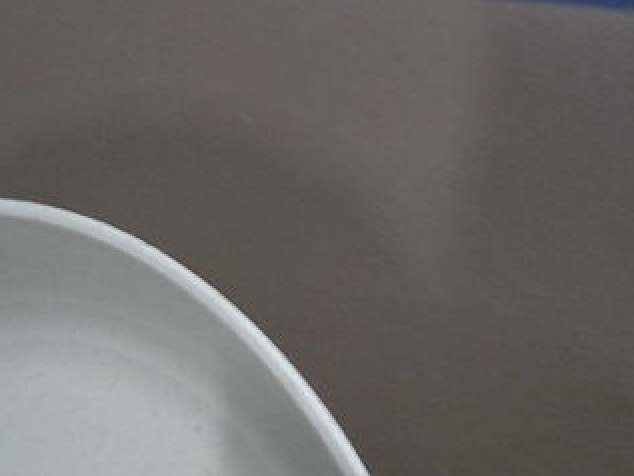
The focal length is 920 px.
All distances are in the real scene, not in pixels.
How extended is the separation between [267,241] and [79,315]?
0.051 metres

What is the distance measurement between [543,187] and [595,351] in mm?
39

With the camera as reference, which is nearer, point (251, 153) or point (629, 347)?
point (629, 347)

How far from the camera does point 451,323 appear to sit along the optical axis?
21.4cm

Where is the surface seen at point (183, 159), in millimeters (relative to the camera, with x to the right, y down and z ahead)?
(-34, -20, 237)

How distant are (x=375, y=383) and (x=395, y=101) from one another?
67 mm

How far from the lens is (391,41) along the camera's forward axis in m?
0.224

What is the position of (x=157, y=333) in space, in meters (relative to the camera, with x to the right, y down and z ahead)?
(-0.033, 0.020, 0.193)

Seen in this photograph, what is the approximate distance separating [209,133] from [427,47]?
2.29 inches

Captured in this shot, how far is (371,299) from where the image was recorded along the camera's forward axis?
22.0 cm

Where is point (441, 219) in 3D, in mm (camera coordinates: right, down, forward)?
(29, -4, 217)

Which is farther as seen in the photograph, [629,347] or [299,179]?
[299,179]

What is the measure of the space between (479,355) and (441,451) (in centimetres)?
2.4

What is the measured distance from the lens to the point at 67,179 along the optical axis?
0.246 metres

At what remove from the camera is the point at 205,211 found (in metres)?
0.234

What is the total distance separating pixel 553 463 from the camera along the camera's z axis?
0.204 m

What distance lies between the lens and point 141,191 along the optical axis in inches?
9.42

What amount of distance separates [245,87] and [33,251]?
0.069m

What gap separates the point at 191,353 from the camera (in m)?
0.191

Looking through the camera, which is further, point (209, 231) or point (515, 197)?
point (209, 231)

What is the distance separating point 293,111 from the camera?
229 mm
